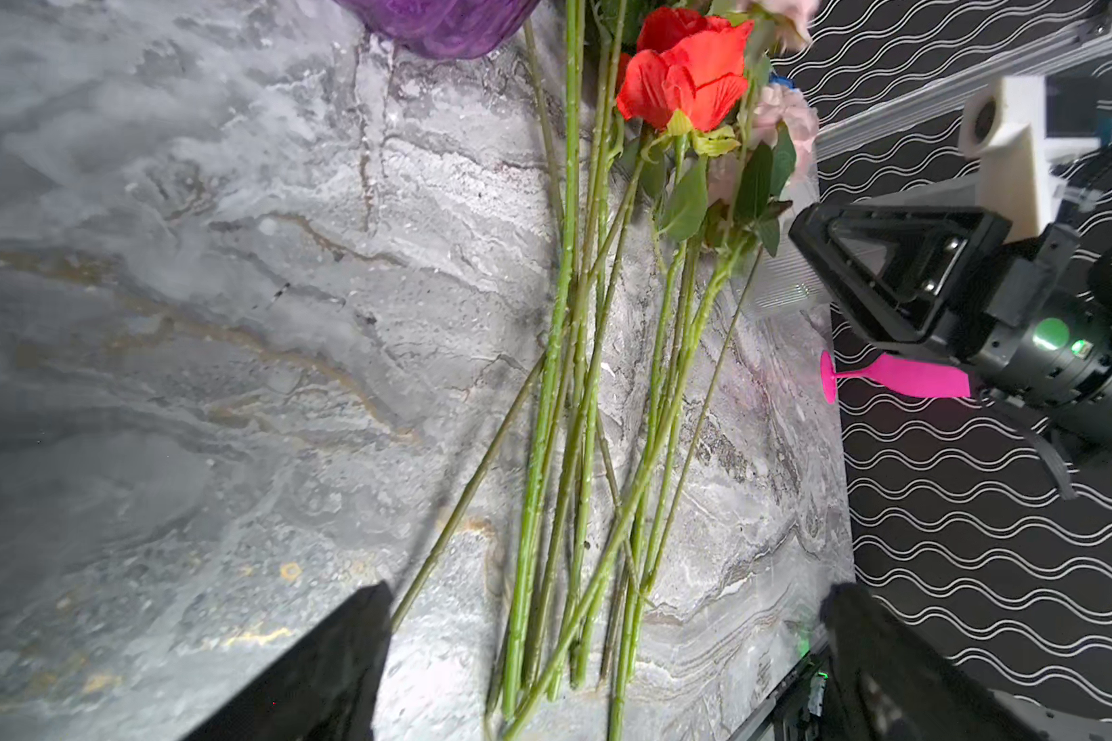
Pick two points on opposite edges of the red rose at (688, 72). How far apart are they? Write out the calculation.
Actual span ≈ 7.0 cm
Edge pixels: (627, 61), (747, 83)
Apparent span = √((747 - 627)² + (83 - 61)²) = 122 px
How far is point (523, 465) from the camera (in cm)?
21.7
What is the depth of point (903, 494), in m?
0.695
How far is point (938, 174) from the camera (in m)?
0.737
